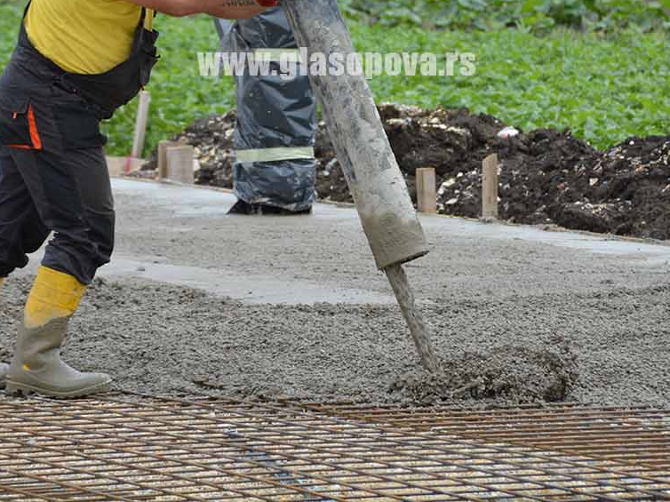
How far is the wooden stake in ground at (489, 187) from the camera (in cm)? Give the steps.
Opposite edges: (491, 154), (489, 220)
Real size ≈ 39.2 cm
Size in pixels = √((491 − 489)² + (220 − 154)²) = 66 px
Focal length ≈ 3040 px
Depth = focal length × real size / size in pixels = 3040 × 39.2 / 66 = 1805.6 cm
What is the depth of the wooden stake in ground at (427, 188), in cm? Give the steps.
Opposite edges: (425, 167), (428, 214)
Real size ≈ 28.1 cm
Size in pixels = √((428 − 425)² + (214 − 167)²) = 47 px
Depth = focal length × real size / size in pixels = 3040 × 28.1 / 47 = 1817.5 cm
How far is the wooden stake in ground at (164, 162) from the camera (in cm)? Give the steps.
Opposite edges: (170, 140), (158, 178)
Real size ≈ 28.0 cm
Size in pixels = √((170 − 158)² + (178 − 140)²) = 40 px
Depth = focal length × real size / size in pixels = 3040 × 28.0 / 40 = 2128.0 cm
